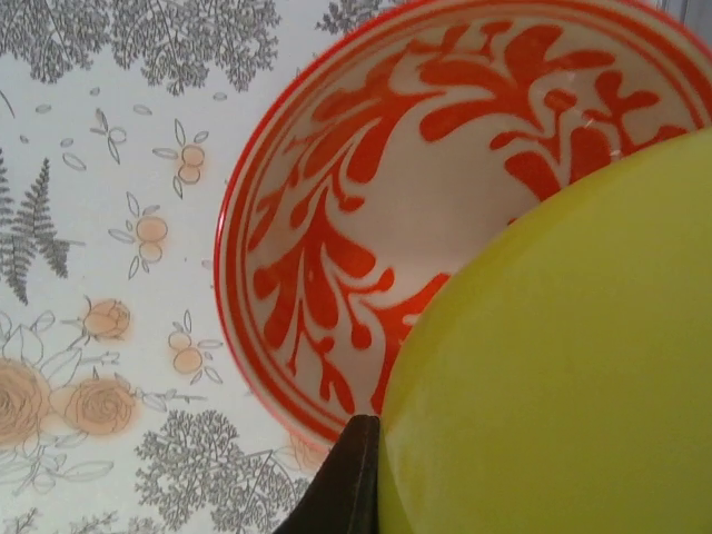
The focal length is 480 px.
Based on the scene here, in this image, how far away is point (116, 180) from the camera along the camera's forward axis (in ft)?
0.70

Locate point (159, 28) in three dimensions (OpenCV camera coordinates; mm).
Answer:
(-83, -101, 209)

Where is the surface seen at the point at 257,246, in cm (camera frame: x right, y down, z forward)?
(-2.2, -0.5, 10.7)

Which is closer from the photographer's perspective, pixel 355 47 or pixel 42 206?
pixel 355 47

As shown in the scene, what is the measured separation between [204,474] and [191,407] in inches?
1.33

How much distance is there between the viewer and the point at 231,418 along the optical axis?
0.23 meters

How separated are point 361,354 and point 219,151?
0.433 feet

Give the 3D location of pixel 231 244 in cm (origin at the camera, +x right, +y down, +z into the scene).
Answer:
(-2.6, -0.5, 10.2)

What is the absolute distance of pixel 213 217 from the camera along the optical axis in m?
0.22

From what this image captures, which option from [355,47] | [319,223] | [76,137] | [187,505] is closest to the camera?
[355,47]

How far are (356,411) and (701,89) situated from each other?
115 mm

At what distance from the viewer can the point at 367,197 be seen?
0.410 feet

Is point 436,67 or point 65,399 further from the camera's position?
point 65,399

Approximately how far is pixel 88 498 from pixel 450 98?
234 mm

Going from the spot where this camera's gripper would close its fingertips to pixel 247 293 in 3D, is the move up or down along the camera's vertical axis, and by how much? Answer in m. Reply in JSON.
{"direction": "up", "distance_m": 0.029}

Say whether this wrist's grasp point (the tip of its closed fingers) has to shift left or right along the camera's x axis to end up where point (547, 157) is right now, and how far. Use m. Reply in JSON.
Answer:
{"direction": "right", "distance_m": 0.043}

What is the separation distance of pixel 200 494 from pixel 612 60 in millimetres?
241

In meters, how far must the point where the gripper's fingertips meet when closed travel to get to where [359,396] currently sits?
0.03

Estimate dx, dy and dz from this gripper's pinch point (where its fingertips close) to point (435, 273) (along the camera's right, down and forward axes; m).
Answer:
(0.013, -0.033, 0.036)

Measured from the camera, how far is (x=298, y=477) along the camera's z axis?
0.780 feet

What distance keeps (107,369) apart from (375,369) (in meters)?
0.15

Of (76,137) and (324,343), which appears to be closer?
(324,343)

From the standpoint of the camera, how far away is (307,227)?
0.12 meters

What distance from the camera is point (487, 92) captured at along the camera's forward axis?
0.383 feet

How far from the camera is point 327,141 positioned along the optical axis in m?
0.11

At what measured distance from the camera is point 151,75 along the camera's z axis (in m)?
0.21

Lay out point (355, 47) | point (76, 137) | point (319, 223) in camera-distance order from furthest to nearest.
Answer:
point (76, 137) > point (319, 223) > point (355, 47)
